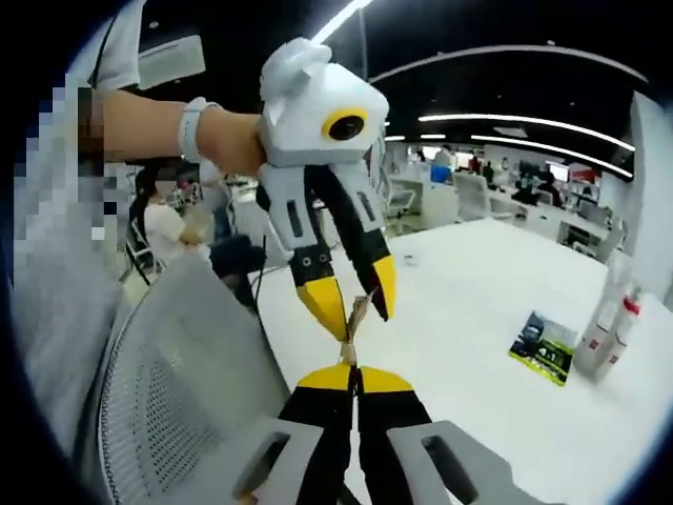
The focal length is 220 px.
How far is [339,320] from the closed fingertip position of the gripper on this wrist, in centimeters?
2.9

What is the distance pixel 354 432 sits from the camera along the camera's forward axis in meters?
0.178

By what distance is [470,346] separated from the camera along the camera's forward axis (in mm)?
275

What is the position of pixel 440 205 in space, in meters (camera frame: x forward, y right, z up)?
(2.542, 1.113, 0.722)

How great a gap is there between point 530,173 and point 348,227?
553.4cm

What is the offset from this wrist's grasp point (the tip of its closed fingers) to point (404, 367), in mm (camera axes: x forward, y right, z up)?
(129, 57, -77)

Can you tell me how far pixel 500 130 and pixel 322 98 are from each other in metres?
6.164

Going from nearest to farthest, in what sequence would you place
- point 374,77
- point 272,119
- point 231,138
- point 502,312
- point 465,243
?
point 272,119
point 231,138
point 502,312
point 465,243
point 374,77

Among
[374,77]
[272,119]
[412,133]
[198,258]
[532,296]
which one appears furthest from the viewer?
[412,133]

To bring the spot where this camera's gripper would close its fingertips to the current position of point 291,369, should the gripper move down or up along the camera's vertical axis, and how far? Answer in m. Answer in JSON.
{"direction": "down", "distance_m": 0.080}

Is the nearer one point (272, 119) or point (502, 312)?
point (272, 119)

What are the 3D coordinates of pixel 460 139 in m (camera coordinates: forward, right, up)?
(4.433, 2.735, 3.106)

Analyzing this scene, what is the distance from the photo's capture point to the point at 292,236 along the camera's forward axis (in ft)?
0.445

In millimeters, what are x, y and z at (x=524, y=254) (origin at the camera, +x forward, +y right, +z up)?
(583, 586, 33)

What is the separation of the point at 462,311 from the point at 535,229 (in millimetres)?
2152

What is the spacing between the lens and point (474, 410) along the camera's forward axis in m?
0.182

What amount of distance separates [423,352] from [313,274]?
220 millimetres

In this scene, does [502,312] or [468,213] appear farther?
[468,213]

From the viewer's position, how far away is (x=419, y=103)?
12.355 feet

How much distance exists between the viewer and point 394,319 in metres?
0.347

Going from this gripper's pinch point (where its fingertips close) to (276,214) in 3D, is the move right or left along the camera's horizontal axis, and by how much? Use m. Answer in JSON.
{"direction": "left", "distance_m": 0.059}

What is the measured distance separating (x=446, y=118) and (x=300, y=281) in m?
5.677

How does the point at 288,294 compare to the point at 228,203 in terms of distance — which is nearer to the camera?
the point at 288,294

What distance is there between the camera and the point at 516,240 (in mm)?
711

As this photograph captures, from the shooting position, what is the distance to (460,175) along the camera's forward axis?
1.783 meters

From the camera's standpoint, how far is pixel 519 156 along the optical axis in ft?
11.873

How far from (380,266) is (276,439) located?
132 mm
